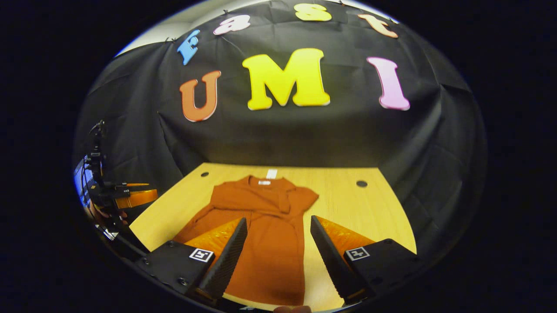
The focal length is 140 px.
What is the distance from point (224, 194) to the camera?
1.723ft

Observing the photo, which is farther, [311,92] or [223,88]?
[223,88]

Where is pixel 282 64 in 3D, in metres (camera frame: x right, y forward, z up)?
(0.015, 0.464, 0.464)

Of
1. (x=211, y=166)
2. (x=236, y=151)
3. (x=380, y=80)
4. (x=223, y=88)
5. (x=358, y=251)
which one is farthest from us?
(x=211, y=166)

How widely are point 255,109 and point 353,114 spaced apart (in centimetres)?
43.2

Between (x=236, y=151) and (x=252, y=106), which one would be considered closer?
(x=252, y=106)

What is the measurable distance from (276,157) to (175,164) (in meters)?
0.755

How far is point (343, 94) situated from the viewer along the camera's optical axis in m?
0.470

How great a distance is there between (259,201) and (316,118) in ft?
1.453

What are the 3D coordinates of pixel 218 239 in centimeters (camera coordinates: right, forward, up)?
(-5.1, 9.1, -7.6)

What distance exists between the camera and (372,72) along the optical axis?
0.385 m

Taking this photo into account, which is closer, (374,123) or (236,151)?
(374,123)

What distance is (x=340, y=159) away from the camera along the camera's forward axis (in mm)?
647

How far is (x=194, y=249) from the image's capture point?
0.205 ft

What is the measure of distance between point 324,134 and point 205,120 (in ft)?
2.041

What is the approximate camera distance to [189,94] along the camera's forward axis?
0.595m

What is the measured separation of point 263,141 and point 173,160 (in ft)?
2.340

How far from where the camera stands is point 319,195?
51.9 centimetres

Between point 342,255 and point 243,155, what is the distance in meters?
0.753

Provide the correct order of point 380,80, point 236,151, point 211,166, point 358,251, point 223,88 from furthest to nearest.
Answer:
point 211,166 → point 236,151 → point 223,88 → point 380,80 → point 358,251

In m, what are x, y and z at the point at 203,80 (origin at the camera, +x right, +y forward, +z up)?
(-0.405, 0.550, 0.488)

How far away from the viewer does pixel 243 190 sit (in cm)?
55.5

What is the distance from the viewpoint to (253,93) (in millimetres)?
552
